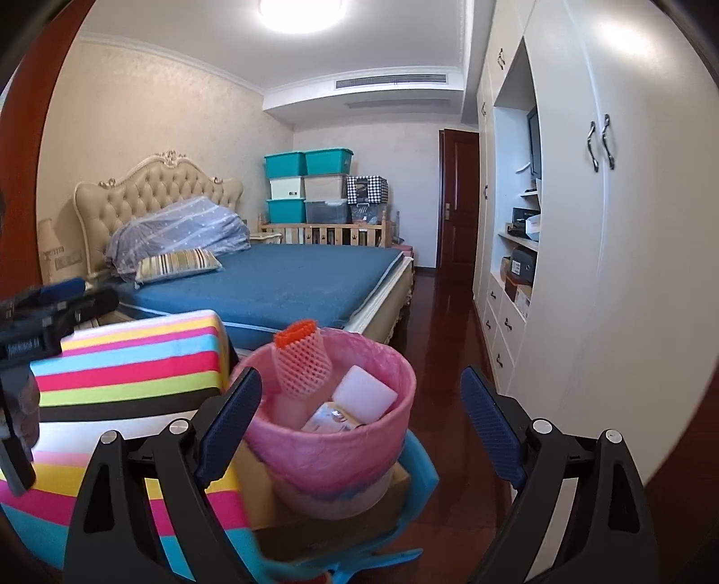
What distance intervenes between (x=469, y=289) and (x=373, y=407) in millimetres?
3304

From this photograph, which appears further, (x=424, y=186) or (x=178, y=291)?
(x=424, y=186)

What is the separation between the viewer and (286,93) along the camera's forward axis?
117.91 inches

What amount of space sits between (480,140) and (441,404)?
8.096 ft

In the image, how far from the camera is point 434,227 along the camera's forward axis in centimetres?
387.3

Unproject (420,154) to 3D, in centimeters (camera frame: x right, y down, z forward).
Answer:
(85.6, -206.1, 358.9)

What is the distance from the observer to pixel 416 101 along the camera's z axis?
3.030 meters

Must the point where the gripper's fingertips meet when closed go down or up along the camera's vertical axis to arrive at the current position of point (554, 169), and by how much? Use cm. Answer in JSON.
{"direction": "up", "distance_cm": 45.0}

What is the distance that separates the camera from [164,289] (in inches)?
46.23

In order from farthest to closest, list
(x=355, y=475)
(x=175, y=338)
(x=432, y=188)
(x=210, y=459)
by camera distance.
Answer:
(x=432, y=188) → (x=175, y=338) → (x=355, y=475) → (x=210, y=459)

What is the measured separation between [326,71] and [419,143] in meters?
1.700

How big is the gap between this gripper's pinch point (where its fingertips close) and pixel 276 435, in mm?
174

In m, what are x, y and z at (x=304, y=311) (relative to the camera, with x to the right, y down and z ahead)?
(-0.203, 0.053, 0.960)

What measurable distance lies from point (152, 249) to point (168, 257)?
362mm

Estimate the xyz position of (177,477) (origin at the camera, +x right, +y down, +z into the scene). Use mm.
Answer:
(-48, 47, 49)

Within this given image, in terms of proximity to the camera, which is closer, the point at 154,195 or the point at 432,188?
the point at 154,195

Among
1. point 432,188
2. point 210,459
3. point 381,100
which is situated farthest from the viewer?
point 432,188

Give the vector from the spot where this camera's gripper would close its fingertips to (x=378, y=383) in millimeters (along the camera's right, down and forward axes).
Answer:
(21, 80, 232)

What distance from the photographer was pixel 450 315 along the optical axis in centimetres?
257.2

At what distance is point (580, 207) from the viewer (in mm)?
527

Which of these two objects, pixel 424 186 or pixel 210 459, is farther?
pixel 424 186

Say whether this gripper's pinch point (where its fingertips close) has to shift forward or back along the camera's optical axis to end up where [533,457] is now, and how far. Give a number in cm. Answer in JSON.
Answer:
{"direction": "back", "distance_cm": 6.8}

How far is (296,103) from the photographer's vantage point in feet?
10.115

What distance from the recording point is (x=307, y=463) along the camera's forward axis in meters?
0.232

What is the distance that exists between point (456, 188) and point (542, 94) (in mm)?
2942

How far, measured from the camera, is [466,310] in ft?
8.893

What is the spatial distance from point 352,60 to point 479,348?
11.046 feet
